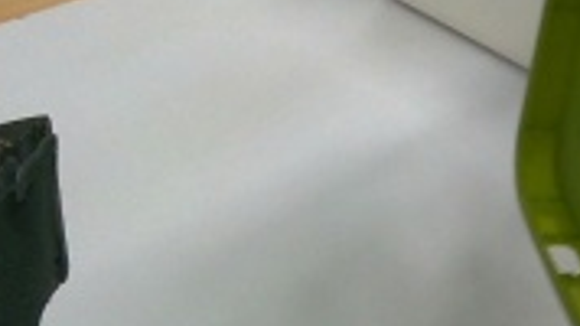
<question>How much distance lies between the point at <89, 96> and the point at <21, 272>, point to point? [cm] Round it.</question>
<answer>around 28 cm</answer>
<question>How far is the point at <92, 288> from where the picture was taken? [cm] Round it.</question>
<answer>around 26 cm</answer>
<question>Checking: how far is the point at <425, 135> from my camera right now? [cm] Round it.</question>
<answer>around 32 cm</answer>
<question>Where along the depth axis is the point at <89, 96>, counting from the camera? [cm] Round it.</question>
<answer>around 35 cm</answer>
<question>Can you tell how far the point at <21, 272> is from the camera? [cm] Round it.</question>
<answer>around 8 cm</answer>
<question>Give the 3D distance separating the point at <193, 151> and the point at <425, 135>. [cm] Round it.</question>
<answer>around 10 cm</answer>
<question>Between the point at <210, 288> and the point at <193, 151>, which is nearer the lens?</question>
<answer>the point at <210, 288></answer>
